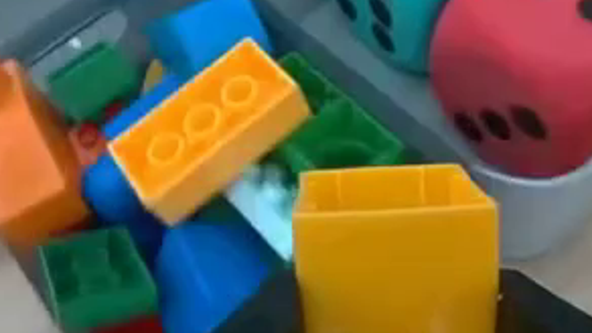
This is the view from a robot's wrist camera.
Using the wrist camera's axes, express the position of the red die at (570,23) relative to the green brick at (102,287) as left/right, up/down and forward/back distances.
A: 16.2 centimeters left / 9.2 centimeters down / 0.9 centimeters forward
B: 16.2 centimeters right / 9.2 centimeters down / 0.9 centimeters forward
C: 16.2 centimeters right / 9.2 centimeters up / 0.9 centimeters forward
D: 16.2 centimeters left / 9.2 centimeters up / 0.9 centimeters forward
C
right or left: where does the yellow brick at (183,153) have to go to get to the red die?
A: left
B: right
B
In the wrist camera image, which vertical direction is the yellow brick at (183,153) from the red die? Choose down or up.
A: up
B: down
B
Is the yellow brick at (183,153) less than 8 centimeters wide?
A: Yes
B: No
A
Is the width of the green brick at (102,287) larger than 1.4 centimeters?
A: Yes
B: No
A
